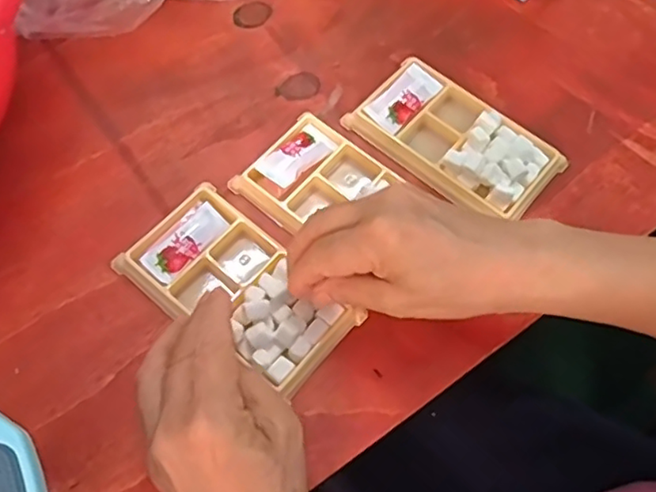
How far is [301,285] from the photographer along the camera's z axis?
1.091ft

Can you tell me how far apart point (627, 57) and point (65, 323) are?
0.44 m

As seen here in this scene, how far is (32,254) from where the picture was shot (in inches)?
15.03

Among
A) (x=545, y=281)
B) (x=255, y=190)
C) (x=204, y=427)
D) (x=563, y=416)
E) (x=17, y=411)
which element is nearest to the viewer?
(x=204, y=427)

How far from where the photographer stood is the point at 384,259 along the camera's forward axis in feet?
0.96

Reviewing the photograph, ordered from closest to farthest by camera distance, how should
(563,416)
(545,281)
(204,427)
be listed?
(204,427) < (545,281) < (563,416)

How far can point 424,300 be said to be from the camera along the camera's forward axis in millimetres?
302

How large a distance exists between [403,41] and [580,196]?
17.4 centimetres

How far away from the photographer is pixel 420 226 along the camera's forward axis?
0.29 metres

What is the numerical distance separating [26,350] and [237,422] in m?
0.16

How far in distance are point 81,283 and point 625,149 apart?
376 millimetres

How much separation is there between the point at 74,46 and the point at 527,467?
0.44 m

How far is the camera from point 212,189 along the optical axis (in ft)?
1.31

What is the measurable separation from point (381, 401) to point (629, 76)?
1.018 ft

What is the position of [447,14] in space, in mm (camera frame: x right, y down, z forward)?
(94, -182, 482)

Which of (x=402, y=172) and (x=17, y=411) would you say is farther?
(x=402, y=172)

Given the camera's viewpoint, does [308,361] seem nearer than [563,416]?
Yes

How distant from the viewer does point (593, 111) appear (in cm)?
44.7

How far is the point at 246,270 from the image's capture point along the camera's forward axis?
1.245ft

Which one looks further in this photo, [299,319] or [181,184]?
[181,184]

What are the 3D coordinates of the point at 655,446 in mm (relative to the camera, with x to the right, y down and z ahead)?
(238, 146, 446)

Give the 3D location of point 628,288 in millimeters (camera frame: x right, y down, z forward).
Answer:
(146, 21, 299)

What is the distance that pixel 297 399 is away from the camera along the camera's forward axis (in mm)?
350
